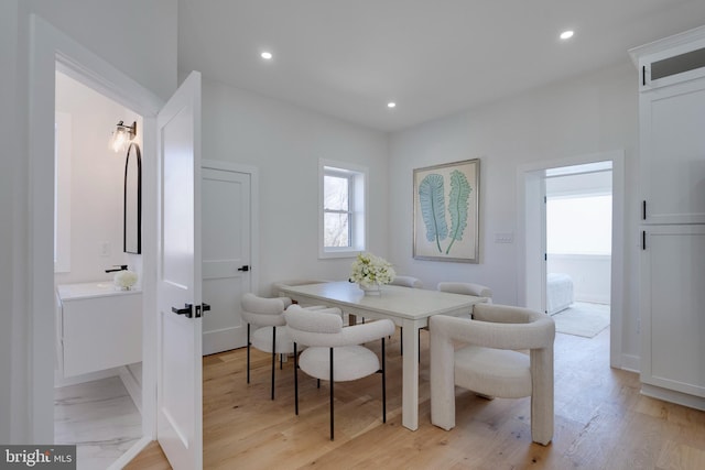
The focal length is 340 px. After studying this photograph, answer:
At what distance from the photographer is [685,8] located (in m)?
2.41

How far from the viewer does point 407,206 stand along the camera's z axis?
5168mm

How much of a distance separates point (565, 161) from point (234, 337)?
13.4ft

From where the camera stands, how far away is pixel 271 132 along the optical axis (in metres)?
4.04

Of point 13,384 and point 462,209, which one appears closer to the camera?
point 13,384

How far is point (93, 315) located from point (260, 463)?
4.74 feet

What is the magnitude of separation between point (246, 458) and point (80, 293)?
1590mm

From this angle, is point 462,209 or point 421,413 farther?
point 462,209

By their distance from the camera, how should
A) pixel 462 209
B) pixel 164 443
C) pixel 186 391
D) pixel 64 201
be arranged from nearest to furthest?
pixel 186 391
pixel 164 443
pixel 64 201
pixel 462 209

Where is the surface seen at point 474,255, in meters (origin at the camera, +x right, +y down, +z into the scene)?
(1.58, 0.27, 4.36)

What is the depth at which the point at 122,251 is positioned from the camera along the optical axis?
3004 mm

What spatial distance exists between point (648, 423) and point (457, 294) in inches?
59.0

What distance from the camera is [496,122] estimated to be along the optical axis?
13.6ft

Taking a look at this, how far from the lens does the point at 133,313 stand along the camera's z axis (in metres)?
2.35

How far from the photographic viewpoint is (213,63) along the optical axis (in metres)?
3.20

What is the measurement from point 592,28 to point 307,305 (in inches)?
130

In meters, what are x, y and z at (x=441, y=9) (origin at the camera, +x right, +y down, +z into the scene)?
(0.64, -1.64, 2.44)

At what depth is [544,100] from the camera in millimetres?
3746

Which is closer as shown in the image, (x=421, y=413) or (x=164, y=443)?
(x=164, y=443)

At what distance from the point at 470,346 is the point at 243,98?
343 cm

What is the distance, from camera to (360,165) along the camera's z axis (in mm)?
5012

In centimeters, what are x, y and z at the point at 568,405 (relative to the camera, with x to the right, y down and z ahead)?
(159, 126, 247)

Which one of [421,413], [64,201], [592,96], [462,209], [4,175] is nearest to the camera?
[4,175]
